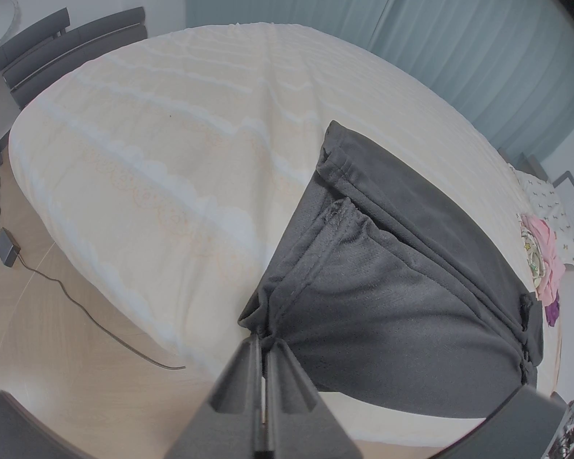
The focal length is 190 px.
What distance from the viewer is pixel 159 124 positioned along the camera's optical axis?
0.136 metres

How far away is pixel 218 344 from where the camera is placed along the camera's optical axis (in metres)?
0.085

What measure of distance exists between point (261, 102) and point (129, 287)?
181 millimetres

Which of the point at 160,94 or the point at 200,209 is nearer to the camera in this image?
the point at 200,209

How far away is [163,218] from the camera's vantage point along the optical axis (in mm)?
103

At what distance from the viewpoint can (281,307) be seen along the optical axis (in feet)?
0.309

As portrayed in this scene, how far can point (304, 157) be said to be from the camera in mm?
157

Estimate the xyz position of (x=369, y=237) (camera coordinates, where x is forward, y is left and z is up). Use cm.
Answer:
(12.2, -5.5, -0.5)

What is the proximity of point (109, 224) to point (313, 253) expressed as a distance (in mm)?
134

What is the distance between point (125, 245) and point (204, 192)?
62mm

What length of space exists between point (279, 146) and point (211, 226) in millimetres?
89

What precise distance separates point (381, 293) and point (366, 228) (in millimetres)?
43

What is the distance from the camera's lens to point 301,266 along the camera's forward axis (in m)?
0.103

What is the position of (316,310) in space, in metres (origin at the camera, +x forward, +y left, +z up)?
(0.098, -0.017, -0.044)

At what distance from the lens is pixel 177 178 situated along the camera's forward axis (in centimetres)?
11.7

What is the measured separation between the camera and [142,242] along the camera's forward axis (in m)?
0.094

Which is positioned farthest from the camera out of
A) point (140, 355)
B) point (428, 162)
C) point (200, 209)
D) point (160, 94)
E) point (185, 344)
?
point (140, 355)

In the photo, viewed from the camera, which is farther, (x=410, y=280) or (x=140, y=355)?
(x=140, y=355)

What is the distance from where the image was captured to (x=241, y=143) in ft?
0.427

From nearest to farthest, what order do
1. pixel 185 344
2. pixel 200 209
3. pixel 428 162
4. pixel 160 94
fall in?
pixel 185 344
pixel 200 209
pixel 160 94
pixel 428 162

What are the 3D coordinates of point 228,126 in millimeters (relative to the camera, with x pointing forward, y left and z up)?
(155, 50, 95)

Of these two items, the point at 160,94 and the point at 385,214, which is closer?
the point at 385,214

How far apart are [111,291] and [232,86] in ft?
0.813
